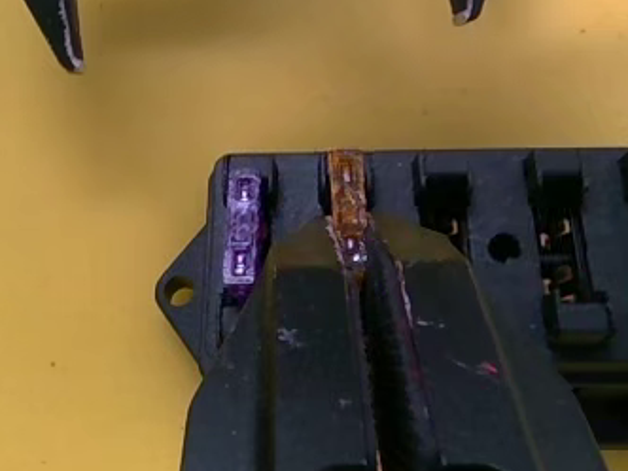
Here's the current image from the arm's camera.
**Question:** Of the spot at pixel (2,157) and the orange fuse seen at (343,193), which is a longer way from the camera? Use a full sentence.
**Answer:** Of the spot at pixel (2,157) and the orange fuse seen at (343,193), the more distant from the viewpoint is the spot at pixel (2,157).

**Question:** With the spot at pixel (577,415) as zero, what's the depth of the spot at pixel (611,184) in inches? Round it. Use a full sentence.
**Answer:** The range offset of the spot at pixel (611,184) beyond the spot at pixel (577,415) is 2 inches.

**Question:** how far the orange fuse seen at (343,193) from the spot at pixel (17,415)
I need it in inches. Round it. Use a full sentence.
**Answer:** In the real scene, the orange fuse seen at (343,193) and the spot at pixel (17,415) are separated by 3 inches, point to point.

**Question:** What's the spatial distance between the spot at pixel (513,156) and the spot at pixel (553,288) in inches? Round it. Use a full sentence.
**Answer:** Measured in 3D, the distance from the spot at pixel (513,156) to the spot at pixel (553,288) is 1 inch.

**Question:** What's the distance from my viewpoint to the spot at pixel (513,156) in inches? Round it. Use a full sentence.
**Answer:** The camera's distance to the spot at pixel (513,156) comes out to 5 inches.

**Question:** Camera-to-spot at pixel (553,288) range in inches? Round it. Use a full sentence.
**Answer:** The camera sees the spot at pixel (553,288) at a depth of 5 inches.

